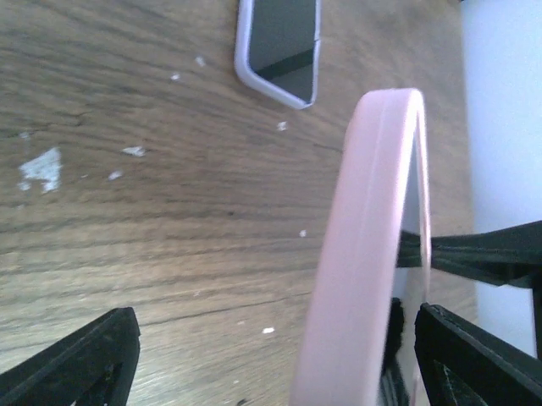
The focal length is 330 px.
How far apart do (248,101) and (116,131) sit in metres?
0.10

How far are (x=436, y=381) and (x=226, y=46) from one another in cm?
22.2

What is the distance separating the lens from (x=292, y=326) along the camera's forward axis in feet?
0.82

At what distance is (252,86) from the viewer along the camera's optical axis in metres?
0.23

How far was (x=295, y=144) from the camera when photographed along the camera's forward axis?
0.27 m

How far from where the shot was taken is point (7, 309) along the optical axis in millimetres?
137

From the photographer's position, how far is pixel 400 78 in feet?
1.34

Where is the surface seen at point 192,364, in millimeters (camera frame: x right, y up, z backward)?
(-48, -93, -193)

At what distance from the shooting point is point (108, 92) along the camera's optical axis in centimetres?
17.0

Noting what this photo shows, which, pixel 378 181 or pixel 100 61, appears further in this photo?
pixel 100 61

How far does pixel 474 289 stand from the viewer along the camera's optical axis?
1.813 feet

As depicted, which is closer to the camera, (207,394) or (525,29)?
(207,394)

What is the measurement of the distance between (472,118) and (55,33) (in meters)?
0.67

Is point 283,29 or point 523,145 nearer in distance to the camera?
point 283,29

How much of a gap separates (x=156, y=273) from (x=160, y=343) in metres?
0.04

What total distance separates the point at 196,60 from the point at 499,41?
2.092 feet

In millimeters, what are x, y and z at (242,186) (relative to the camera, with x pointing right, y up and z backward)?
(-22, 13, -226)

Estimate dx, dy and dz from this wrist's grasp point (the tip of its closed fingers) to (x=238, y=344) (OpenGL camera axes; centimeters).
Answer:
(-2.4, -5.6, -12.1)

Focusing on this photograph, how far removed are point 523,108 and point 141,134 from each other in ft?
2.12

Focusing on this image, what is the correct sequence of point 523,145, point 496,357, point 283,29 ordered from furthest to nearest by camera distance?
1. point 523,145
2. point 283,29
3. point 496,357

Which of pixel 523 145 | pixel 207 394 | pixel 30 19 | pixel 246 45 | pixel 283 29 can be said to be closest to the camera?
pixel 30 19

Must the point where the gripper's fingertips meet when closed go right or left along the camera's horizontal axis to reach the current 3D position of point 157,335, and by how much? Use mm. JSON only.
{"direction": "left", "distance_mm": 64}

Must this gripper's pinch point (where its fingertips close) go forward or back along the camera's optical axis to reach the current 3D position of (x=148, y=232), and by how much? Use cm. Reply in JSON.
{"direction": "forward", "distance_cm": 8.5}

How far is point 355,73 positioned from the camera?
335 mm

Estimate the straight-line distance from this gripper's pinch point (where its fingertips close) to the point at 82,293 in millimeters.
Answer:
110

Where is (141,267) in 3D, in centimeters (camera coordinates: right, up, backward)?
(-7.1, -3.3, -17.6)

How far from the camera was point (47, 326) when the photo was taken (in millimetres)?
146
